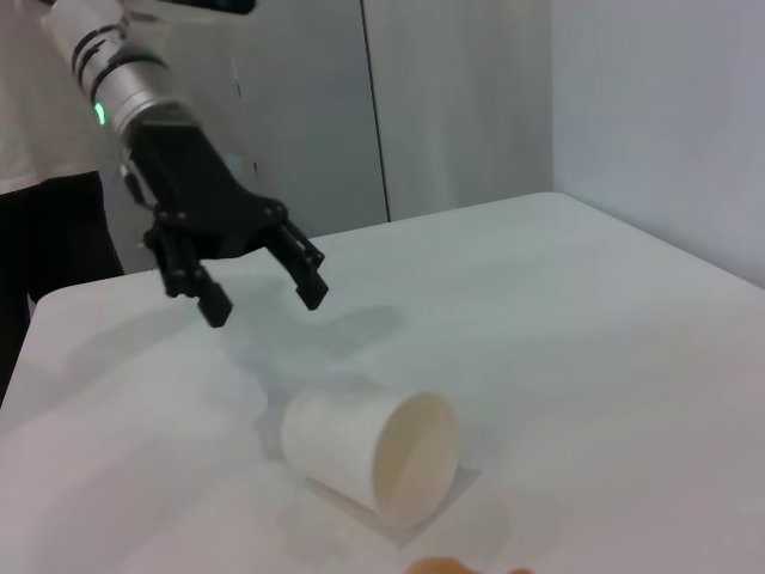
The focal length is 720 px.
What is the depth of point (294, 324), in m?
0.629
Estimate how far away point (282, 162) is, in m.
1.745
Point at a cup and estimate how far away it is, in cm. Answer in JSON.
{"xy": [360, 459], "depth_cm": 37.9}
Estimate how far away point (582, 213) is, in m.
0.826
